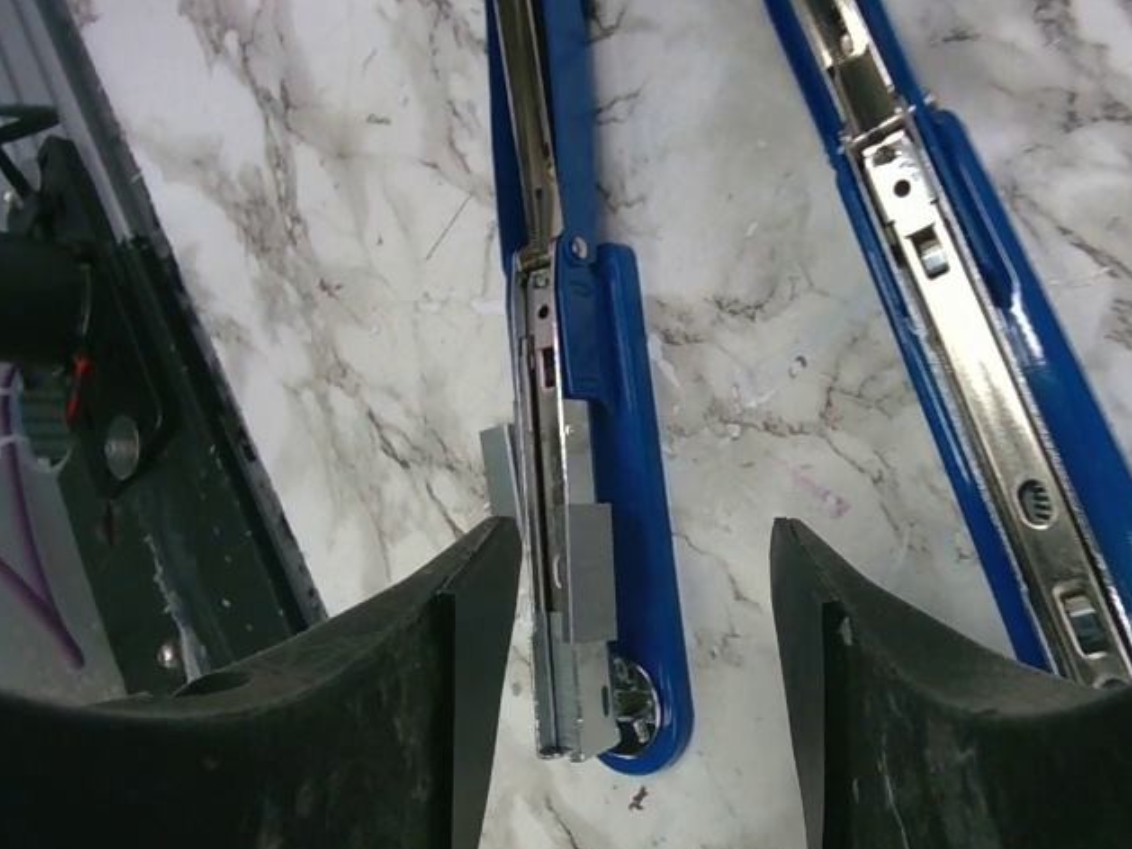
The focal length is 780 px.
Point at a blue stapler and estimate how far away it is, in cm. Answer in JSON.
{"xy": [1102, 623], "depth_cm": 14.5}
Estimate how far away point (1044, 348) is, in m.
0.17
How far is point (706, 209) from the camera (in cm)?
22.0
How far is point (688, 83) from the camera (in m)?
0.22
